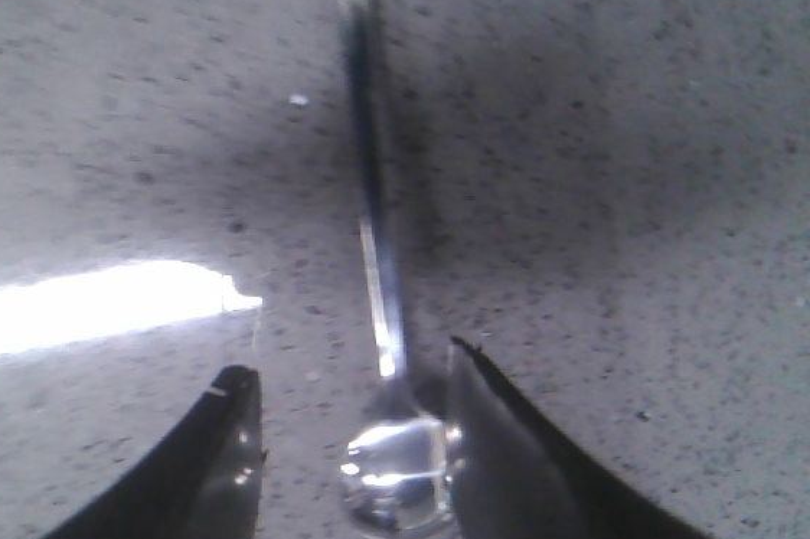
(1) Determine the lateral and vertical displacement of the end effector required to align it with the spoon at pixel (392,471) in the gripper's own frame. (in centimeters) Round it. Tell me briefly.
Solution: Adjust 1 cm right and 7 cm down.
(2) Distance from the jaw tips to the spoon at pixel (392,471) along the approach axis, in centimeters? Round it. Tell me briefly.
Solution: I'd say 6 cm.
